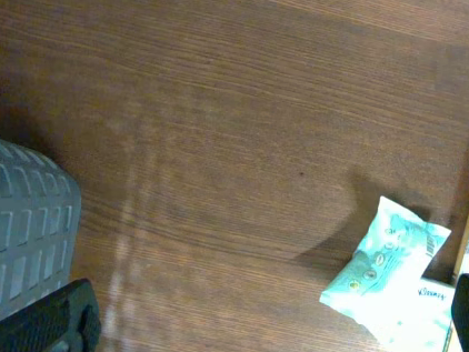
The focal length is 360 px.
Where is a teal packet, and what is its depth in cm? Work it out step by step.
Position in the image: (371, 290)
Opposite edges: (357, 321), (421, 219)
Size in pixels = √((421 − 357)² + (321 − 219)²) = 120 px
Physical size ≈ 11.6 cm
Distance from the camera = focal length × physical size ÷ size in pixels = 360 × 11.6 ÷ 120 = 34.8 cm
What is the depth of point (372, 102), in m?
0.388
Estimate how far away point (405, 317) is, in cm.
35.0
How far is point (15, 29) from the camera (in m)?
0.372
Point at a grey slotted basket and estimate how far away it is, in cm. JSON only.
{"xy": [1, 200], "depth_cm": 22.4}
